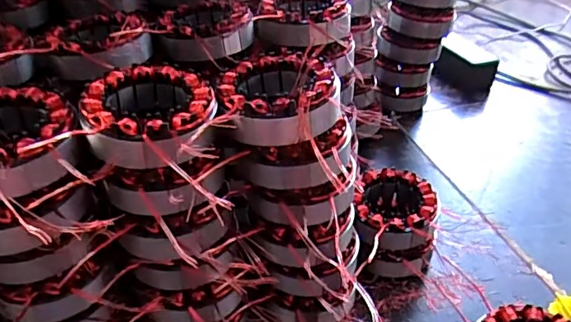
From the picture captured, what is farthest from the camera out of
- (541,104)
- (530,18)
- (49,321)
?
(530,18)

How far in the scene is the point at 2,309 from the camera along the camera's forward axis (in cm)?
37.3

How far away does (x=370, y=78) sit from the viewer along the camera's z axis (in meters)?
0.665

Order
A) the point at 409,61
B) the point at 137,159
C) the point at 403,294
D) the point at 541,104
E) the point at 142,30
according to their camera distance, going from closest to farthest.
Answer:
the point at 137,159
the point at 142,30
the point at 403,294
the point at 409,61
the point at 541,104

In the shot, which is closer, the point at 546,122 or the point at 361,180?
the point at 361,180

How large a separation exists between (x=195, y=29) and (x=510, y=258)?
14.98 inches

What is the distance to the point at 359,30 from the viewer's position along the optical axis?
63.3 cm

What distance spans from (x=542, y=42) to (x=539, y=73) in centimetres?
15.2

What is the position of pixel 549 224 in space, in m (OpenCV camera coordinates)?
(0.291, 0.070, 0.570)

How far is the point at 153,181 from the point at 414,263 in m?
0.274

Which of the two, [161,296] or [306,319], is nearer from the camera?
[161,296]

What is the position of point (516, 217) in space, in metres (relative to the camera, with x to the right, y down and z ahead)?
(0.259, 0.063, 0.577)

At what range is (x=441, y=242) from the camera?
21.45 inches

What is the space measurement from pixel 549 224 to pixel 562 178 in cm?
10.5

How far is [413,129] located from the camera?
0.774 meters

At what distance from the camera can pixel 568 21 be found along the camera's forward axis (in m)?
1.073

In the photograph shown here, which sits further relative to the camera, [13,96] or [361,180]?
[361,180]

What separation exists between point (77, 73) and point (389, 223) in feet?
0.969

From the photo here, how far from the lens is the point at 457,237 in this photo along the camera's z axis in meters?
0.551

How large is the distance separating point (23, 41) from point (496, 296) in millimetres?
477

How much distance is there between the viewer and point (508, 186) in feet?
2.032

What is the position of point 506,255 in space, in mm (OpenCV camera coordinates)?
(226, 97, 529)

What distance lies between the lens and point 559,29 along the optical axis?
3.394ft
